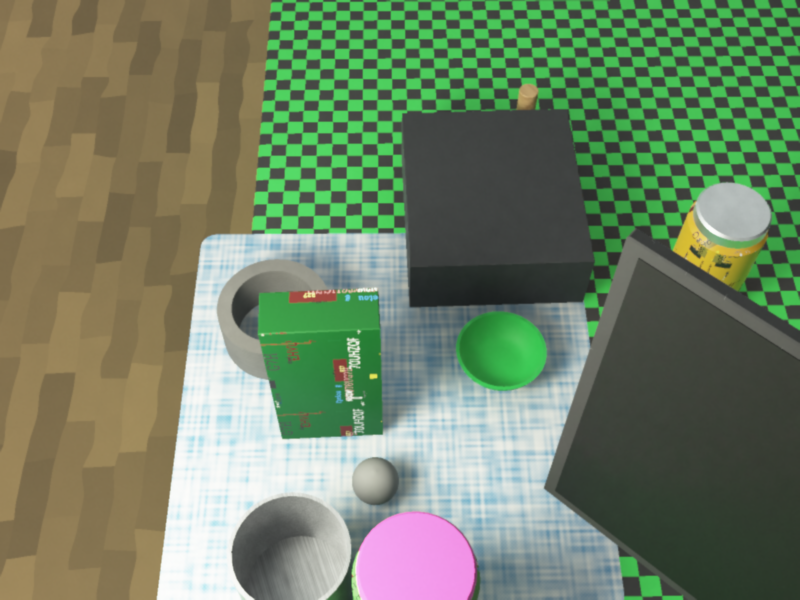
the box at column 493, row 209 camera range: 0.917 m
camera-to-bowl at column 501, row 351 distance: 0.908 m
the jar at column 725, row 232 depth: 0.842 m
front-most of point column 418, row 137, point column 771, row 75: point column 418, row 137
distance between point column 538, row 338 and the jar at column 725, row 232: 0.187 m
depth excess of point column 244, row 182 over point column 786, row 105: 0.901 m
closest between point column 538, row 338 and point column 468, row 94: point column 538, row 338
